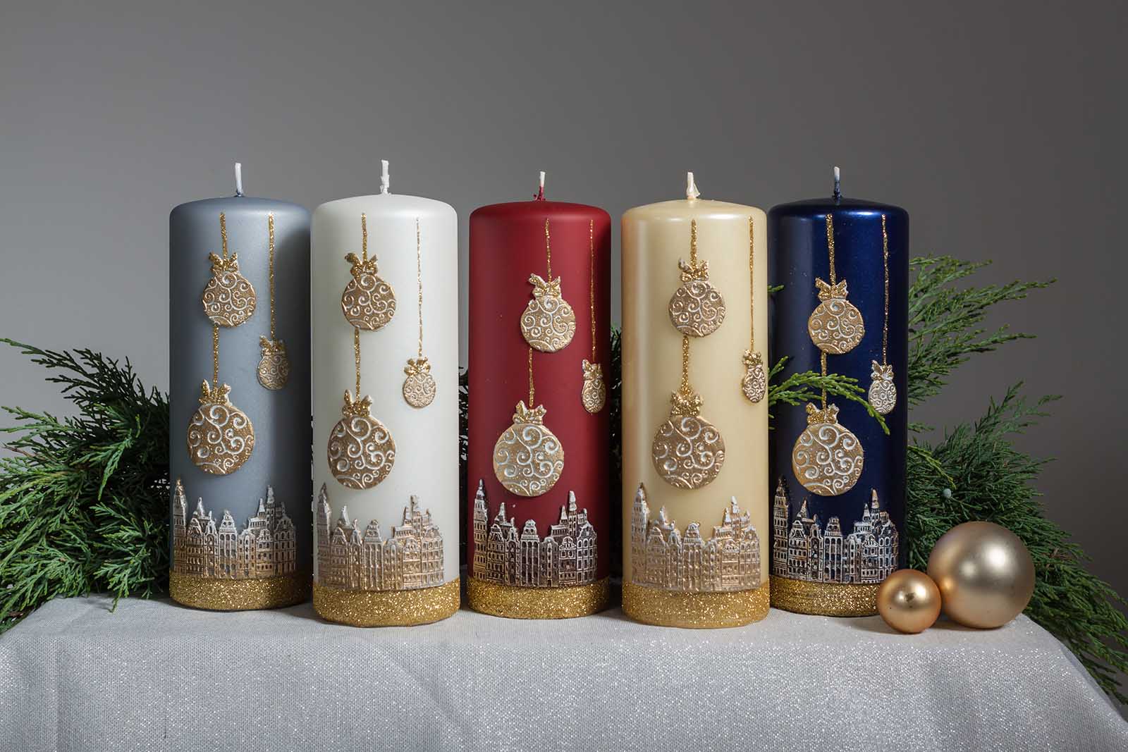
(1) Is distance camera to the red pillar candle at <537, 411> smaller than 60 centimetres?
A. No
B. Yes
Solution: A
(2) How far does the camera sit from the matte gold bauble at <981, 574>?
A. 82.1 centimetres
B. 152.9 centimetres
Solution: A
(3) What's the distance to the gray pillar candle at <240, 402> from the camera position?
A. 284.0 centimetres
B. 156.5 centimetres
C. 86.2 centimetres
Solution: C
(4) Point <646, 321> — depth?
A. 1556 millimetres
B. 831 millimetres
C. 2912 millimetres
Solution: B
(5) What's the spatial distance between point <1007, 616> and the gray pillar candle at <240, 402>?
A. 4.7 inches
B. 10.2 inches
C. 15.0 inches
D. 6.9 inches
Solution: C
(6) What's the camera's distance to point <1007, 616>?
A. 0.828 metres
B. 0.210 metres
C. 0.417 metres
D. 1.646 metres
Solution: A
